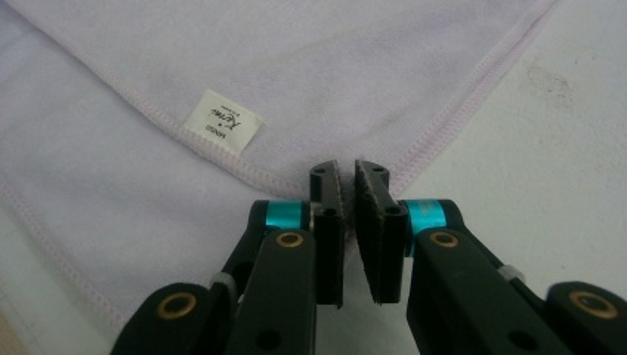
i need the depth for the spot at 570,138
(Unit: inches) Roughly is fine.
5 in.
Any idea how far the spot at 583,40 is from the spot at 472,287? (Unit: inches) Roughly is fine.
7 in
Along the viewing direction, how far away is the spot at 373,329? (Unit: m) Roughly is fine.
0.10 m or so.
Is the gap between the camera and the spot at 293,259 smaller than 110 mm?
yep
